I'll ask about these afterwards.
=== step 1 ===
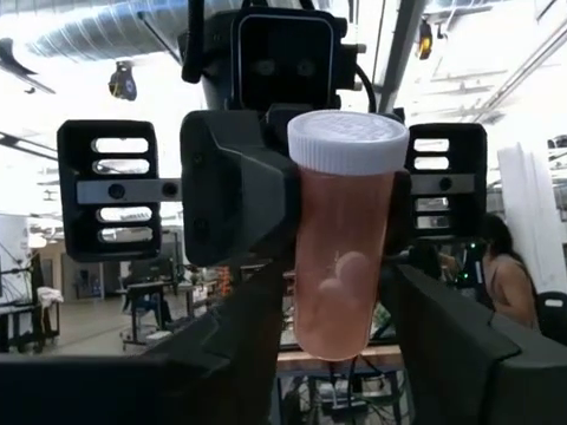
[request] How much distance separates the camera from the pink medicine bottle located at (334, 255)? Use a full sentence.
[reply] The pink medicine bottle located at (334, 255) sits 0.09 m from the camera.
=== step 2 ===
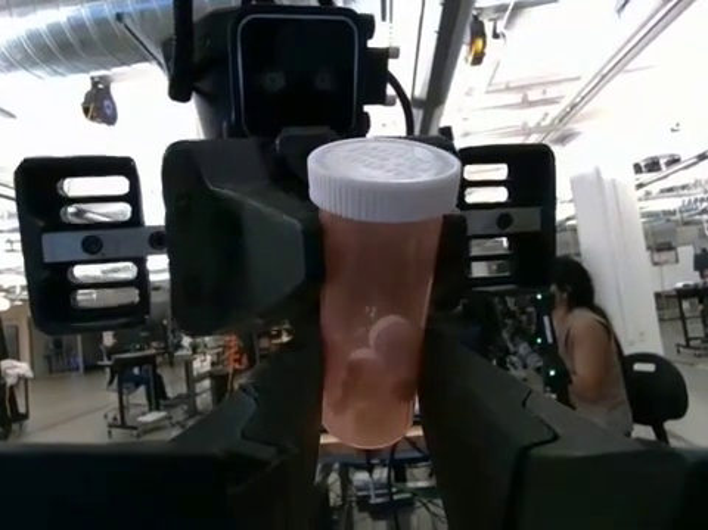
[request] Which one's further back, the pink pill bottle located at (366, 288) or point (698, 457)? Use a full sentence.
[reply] Seen from the camera, of the pink pill bottle located at (366, 288) and point (698, 457) the further one is the pink pill bottle located at (366, 288).
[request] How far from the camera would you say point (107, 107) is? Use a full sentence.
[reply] Looking through the camera, point (107, 107) is about 3.50 m away.
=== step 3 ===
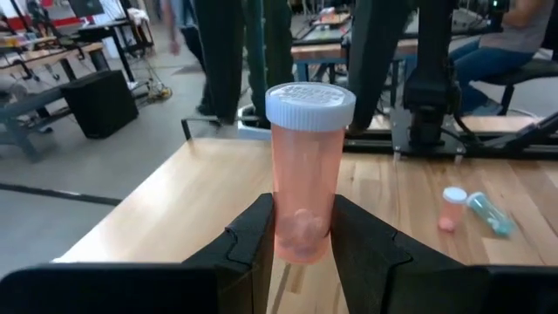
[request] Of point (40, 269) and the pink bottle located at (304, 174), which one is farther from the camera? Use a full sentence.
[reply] Given the pink bottle located at (304, 174) and point (40, 269), the farther one from the lens is the pink bottle located at (304, 174).
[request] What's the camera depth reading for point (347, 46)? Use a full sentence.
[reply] The estimated depth of point (347, 46) from the camera is 1.47 m.
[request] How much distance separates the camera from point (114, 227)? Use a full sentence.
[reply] The z-distance from the camera to point (114, 227) is 0.27 m.
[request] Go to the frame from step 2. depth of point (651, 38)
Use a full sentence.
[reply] Looking through the camera, point (651, 38) is about 3.13 m away.
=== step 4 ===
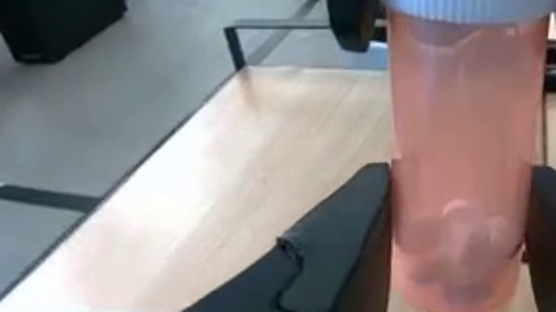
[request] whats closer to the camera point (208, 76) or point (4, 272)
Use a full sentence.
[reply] Of point (208, 76) and point (4, 272), the shallower in depth is point (4, 272).
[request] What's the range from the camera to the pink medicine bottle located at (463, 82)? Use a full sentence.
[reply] Along the camera's viewing axis, the pink medicine bottle located at (463, 82) is 0.08 m out.
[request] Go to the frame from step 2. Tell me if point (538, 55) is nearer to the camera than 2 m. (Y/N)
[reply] N
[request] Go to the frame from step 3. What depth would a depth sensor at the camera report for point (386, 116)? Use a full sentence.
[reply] The photo places point (386, 116) at a depth of 0.70 m.
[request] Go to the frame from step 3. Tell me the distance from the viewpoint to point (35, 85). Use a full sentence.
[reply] Point (35, 85) lies at roughly 2.92 m from the camera.
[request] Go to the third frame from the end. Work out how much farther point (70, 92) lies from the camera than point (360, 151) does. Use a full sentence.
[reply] Point (70, 92) is more remote from the camera than point (360, 151) by 3.18 m.
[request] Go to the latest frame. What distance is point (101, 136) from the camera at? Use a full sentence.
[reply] The distance between the lens and point (101, 136) is 2.55 m.
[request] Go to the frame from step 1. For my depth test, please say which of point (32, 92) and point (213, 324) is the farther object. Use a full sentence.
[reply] Between point (32, 92) and point (213, 324), the object deeper in the scene is point (32, 92).
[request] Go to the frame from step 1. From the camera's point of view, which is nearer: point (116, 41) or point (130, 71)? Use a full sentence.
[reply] Weighing point (116, 41) against point (130, 71) for camera distance, the nearer is point (116, 41).
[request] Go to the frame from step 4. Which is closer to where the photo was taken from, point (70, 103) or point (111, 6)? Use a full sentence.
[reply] From the camera's viewpoint, the closer of point (70, 103) and point (111, 6) is point (70, 103).
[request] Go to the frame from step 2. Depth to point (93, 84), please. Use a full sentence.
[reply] Judging by eye, point (93, 84) is 3.33 m from the camera.
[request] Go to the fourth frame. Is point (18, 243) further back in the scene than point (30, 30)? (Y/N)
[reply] N
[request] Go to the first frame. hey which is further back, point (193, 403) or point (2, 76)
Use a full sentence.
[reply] Looking at point (193, 403) and point (2, 76), the one further back is point (2, 76).
